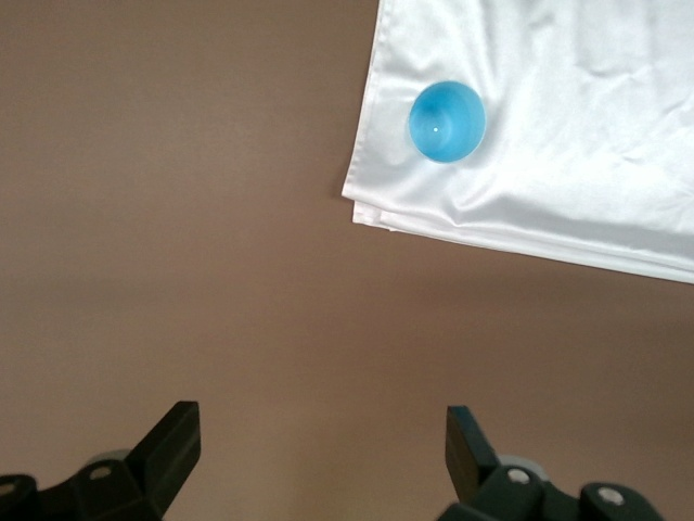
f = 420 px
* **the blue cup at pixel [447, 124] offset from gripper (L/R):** Right: 10.7 cm.
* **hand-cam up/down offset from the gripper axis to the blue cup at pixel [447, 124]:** Up: 18.0 cm.
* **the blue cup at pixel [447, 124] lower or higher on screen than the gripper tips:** Higher.
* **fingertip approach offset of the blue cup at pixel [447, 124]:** 27.1 cm.
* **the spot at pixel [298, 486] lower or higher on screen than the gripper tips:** Lower.
